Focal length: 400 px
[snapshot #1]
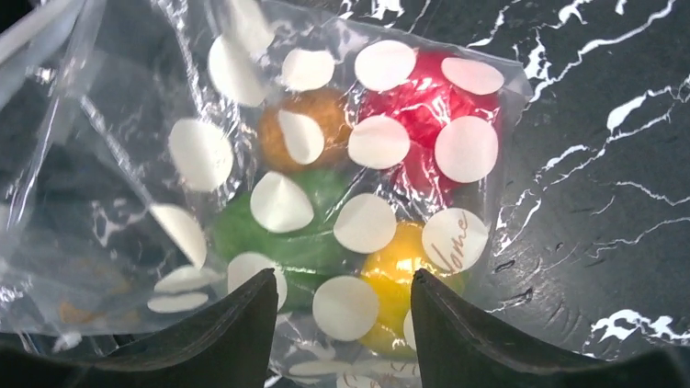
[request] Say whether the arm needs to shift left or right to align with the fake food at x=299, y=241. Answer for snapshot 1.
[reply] Pretty sure it's left.
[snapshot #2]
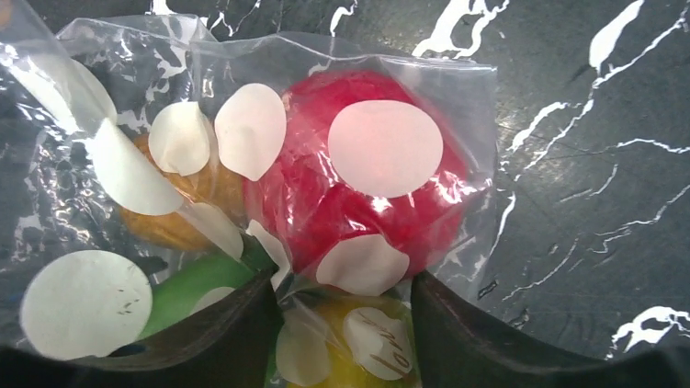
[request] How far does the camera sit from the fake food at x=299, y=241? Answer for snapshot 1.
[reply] It's roughly 18.8 centimeters from the lens.
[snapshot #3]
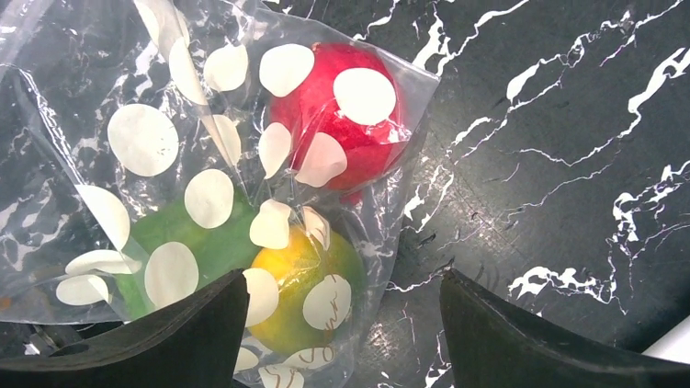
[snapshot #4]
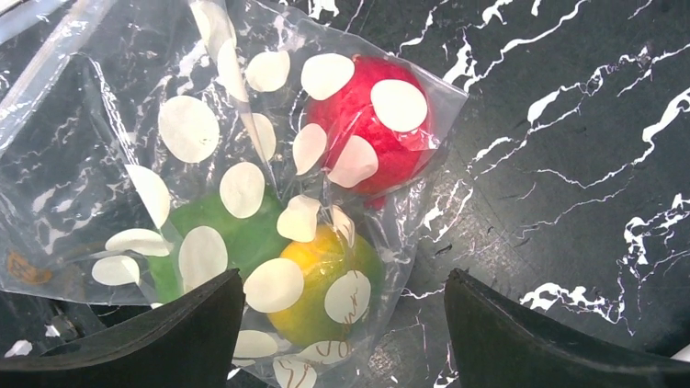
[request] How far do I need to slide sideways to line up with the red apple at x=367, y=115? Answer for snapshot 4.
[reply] Roughly 1.2 centimeters right.
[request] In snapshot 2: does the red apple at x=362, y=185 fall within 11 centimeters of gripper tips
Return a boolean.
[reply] true
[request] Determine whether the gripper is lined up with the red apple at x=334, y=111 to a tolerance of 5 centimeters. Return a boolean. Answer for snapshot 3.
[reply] true
